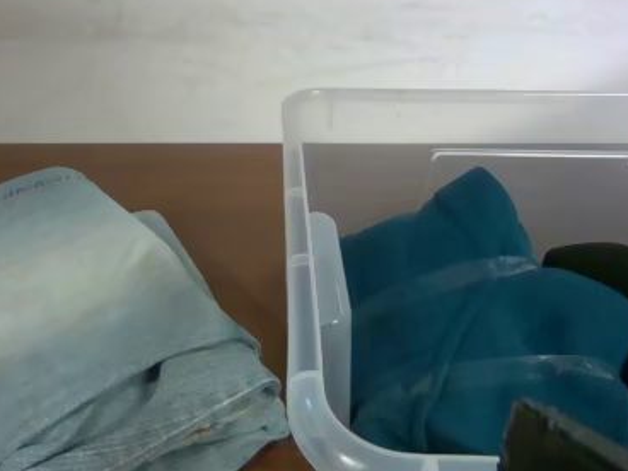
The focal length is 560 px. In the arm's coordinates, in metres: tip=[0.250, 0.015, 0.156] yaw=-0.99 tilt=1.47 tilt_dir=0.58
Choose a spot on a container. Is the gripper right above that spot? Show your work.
Container: pixel (374, 466)
Spot straight below the gripper: below the image
Error right in the image ≈ 0.036 m
Error up in the image ≈ 0.027 m
Image right, in the arm's axes = (cos(yaw), sin(yaw)) = (cos(-0.99), sin(-0.99)) = (0.549, -0.836)
Image up, in the arm's axes = (-sin(yaw), cos(yaw)) = (0.836, 0.549)
Move = error right × image right + error up × image up = 0.036 × (0.549, -0.836) + 0.027 × (0.836, 0.549) = (0.042, -0.015) m
Target = tip + move = (0.250, 0.015) + (0.042, -0.015) = (0.292, 0.000) m
Distance to move = √(0.042² + (-0.015)²) = 0.045 m
Lined up (within 0.02 m)? 0.045 ≥ 0.02, so no
